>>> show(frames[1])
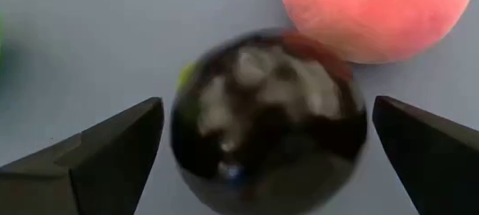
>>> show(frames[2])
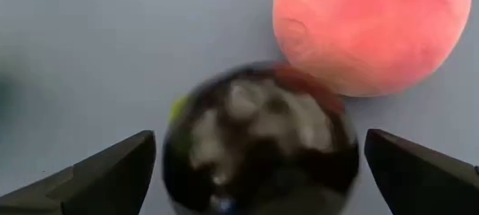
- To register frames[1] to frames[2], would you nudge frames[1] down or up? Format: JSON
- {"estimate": "down"}
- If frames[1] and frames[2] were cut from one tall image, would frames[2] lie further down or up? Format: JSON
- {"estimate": "up"}
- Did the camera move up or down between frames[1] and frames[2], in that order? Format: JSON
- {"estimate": "up"}
